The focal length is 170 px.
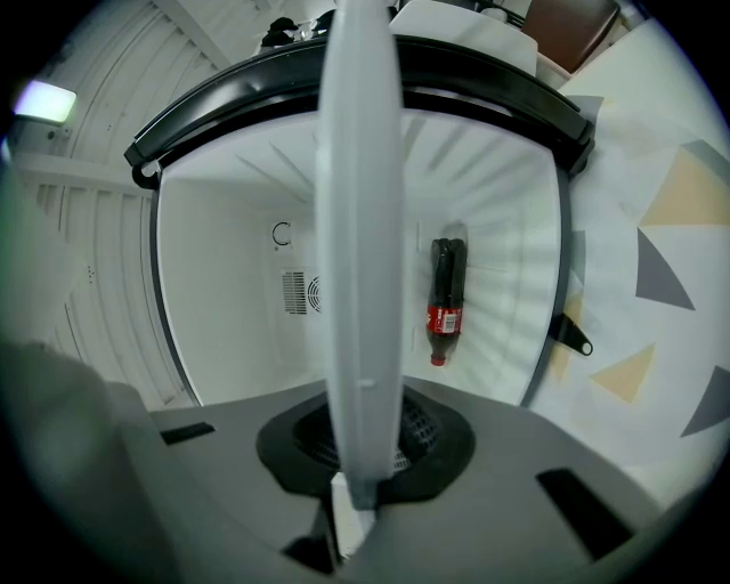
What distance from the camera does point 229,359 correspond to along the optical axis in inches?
8.14

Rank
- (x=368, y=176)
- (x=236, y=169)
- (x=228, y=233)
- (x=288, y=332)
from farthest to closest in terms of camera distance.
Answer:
(x=288, y=332), (x=228, y=233), (x=236, y=169), (x=368, y=176)

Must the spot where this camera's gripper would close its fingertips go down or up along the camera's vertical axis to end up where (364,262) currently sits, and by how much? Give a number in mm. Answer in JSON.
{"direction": "up", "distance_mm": 62}

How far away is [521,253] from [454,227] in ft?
0.431

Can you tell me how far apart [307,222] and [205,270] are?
159 mm

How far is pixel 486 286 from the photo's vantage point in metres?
0.217

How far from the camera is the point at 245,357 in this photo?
235 mm

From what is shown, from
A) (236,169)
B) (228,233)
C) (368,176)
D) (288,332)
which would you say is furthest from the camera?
(288,332)

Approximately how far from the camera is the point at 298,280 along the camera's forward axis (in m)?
0.267

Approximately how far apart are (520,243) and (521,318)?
3.40 inches

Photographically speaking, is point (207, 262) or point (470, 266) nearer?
point (207, 262)

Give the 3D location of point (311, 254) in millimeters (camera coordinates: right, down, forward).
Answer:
(-84, -55, 258)

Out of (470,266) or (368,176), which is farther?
(470,266)

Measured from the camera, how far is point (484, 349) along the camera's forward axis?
8.49 inches

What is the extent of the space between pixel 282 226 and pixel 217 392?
0.888 feet

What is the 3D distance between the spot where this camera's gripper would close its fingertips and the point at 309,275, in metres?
0.193

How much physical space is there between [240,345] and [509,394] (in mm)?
385

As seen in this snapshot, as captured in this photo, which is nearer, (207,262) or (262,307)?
(207,262)

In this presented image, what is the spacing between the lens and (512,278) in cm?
17.0

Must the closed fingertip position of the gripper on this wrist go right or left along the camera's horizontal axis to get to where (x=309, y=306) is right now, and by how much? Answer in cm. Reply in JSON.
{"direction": "left", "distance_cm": 8.5}

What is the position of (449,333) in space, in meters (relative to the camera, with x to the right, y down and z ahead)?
(0.144, 0.074, 0.274)

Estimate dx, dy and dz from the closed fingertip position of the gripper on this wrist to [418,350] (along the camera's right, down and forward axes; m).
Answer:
(0.110, 0.067, 0.217)

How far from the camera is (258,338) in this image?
10.27 inches

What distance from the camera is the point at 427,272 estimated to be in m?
0.294

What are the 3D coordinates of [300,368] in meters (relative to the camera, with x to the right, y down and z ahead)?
(-0.124, 0.150, 0.300)

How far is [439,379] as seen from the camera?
1.049ft

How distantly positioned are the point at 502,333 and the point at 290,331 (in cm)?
32.7
